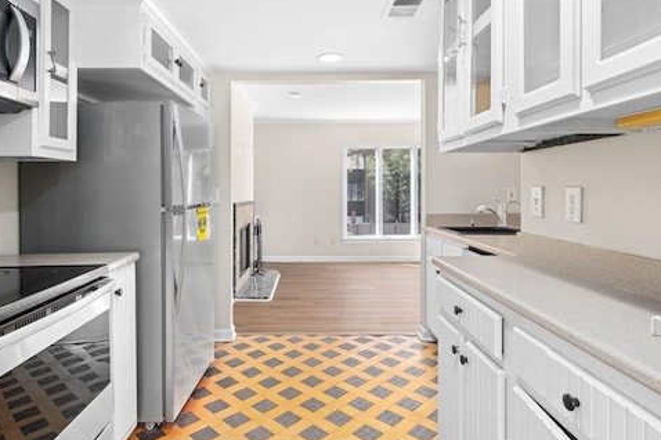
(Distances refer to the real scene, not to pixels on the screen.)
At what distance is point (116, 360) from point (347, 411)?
4.06 feet

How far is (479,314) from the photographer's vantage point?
58.0 inches

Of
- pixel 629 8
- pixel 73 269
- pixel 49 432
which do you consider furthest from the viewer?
pixel 73 269

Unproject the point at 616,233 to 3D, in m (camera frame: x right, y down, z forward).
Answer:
(0.92, 0.04, 1.52)

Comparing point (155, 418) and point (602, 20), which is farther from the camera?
point (155, 418)

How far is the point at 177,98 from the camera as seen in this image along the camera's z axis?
2926 millimetres

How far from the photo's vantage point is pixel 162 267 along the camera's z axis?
7.12 feet

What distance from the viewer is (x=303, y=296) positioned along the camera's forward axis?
5.07 metres

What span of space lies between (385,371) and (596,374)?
7.27ft

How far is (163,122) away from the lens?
2142 millimetres

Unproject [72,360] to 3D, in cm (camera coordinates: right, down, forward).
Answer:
(-88, 48, 150)

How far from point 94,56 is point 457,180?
277 centimetres

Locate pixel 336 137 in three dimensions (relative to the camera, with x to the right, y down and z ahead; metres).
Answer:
(0.09, -1.38, 7.55)

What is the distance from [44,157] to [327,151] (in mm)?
5878

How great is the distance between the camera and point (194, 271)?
101 inches

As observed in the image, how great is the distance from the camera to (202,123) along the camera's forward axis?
8.67 feet

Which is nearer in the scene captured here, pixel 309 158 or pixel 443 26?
pixel 443 26

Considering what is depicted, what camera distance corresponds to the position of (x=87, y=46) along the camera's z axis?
217 cm

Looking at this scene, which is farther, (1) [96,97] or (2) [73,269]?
(1) [96,97]

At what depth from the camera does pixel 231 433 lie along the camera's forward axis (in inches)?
87.8

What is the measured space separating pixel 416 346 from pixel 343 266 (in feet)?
12.0

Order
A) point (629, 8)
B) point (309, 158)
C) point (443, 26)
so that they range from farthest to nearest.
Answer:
point (309, 158)
point (443, 26)
point (629, 8)

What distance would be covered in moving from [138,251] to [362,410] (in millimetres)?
1456
